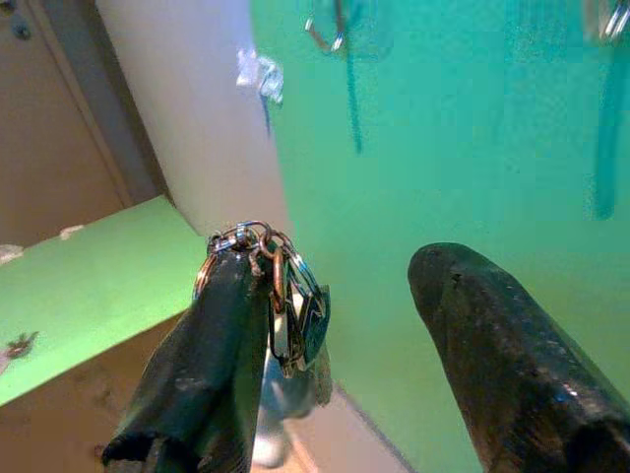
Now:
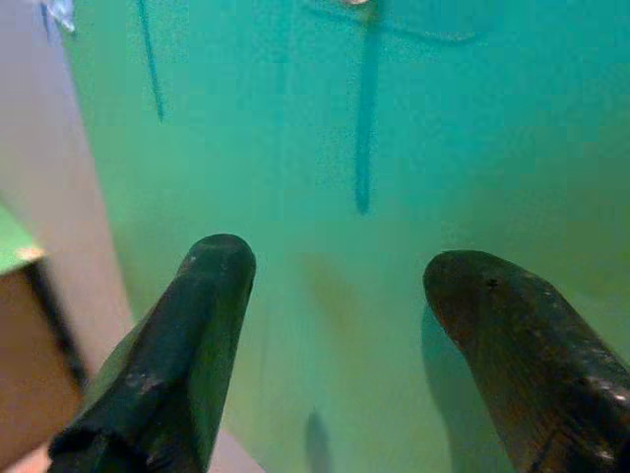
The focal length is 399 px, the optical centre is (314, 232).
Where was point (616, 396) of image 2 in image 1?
on the gripper
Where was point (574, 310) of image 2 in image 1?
on the gripper
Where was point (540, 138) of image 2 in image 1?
out of view
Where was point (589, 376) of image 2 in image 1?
on the gripper
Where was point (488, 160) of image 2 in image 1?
out of view
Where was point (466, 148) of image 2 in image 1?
out of view
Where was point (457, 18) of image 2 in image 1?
out of view
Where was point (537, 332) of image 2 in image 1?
on the gripper
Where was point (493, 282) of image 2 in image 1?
on the gripper
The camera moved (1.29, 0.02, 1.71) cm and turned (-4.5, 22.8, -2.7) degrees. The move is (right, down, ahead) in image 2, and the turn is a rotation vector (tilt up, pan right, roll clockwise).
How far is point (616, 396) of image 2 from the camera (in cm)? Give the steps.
In image 1: it moves with the camera, so can't triangulate
Depth by eye ≈ 5.4 cm
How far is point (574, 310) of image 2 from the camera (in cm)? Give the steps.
In image 1: it moves with the camera, so can't triangulate
Depth by eye ≈ 6.9 cm
